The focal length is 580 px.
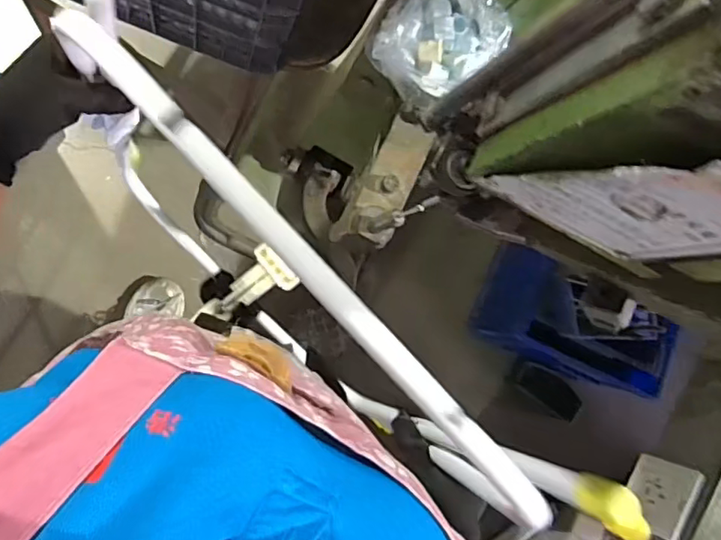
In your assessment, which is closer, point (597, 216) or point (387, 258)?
point (597, 216)

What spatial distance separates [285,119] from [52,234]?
66.8cm

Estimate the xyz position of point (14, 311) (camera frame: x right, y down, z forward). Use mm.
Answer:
(-823, 99, 1276)

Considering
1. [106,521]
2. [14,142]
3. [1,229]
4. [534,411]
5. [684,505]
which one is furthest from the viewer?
[534,411]

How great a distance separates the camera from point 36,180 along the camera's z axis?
134.0cm

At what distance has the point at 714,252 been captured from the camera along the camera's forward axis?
0.22 m

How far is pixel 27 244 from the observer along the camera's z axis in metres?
1.35

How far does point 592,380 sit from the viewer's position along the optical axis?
1597 mm

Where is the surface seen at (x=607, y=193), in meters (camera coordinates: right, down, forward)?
(0.083, -0.027, 0.214)

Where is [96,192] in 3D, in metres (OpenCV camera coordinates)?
(-0.694, -0.204, 1.428)

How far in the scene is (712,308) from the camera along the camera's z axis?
0.27 metres

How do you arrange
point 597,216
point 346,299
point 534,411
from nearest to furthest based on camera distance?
point 597,216 → point 346,299 → point 534,411

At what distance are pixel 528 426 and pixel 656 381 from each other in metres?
0.37

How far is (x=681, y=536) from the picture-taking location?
741 millimetres

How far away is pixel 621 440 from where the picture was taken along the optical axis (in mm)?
1618

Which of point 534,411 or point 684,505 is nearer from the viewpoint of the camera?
point 684,505

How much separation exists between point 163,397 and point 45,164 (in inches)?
52.72

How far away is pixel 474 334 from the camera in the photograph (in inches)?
65.30

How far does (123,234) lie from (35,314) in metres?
0.31

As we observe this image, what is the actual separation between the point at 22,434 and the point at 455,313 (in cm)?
149.0

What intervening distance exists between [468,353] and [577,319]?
36.6 centimetres

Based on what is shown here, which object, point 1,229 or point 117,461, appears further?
point 1,229

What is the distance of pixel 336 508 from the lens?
258 millimetres
